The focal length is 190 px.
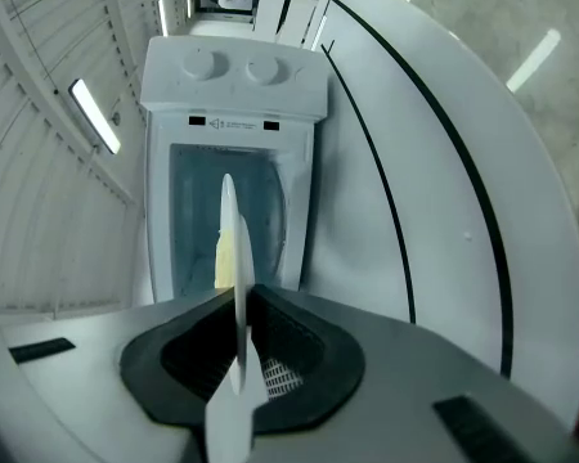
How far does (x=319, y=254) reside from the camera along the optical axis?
30.4cm

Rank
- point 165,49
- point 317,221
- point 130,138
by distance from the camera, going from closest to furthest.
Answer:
point 165,49, point 317,221, point 130,138

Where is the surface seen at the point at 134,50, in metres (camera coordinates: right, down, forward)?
(-2.329, -2.764, 1.595)

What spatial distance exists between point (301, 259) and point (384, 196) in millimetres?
172

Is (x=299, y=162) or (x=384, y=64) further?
(x=299, y=162)

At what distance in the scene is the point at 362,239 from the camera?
8.50 inches

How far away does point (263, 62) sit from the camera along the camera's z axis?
6.57 inches

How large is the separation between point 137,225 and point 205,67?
425.0 cm

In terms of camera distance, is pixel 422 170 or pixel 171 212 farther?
pixel 171 212

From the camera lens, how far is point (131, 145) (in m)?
2.479

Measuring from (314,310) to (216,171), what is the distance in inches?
18.10

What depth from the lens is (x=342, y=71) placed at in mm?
204

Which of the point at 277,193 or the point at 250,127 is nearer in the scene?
the point at 250,127

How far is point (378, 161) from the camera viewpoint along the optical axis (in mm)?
182

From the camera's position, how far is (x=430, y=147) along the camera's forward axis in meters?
0.128

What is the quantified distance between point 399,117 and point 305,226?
192mm

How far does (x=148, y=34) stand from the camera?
169.9 centimetres

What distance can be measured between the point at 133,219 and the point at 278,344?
4.181 meters

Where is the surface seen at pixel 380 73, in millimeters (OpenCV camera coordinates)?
(100, -152, 153)

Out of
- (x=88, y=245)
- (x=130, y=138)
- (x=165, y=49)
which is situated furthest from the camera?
(x=130, y=138)

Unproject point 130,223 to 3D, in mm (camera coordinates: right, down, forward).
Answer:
(-2987, -48, 2963)

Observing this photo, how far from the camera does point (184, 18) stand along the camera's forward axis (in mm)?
2017

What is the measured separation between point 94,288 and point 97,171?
5.805 ft
